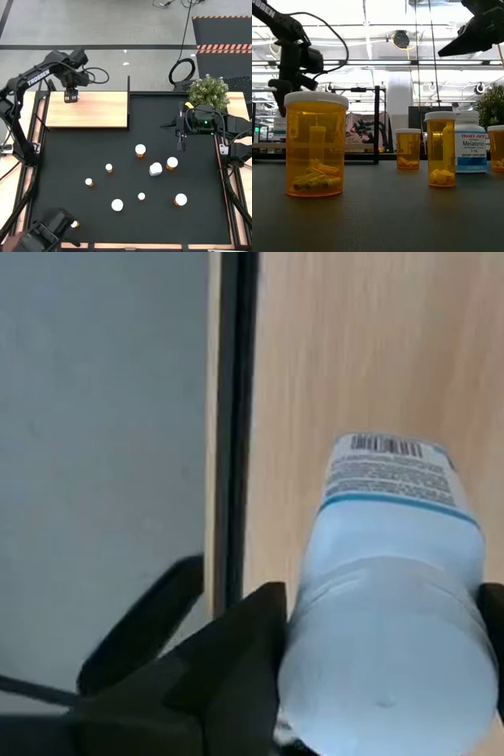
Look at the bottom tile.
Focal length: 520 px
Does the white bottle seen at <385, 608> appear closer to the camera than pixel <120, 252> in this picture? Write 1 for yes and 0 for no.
1
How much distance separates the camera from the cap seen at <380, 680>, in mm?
84 mm
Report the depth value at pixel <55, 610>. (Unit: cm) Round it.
149 cm
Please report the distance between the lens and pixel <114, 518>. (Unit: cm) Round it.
130 cm
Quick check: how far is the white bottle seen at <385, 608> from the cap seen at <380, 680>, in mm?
13 mm
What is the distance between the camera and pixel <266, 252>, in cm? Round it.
16 cm
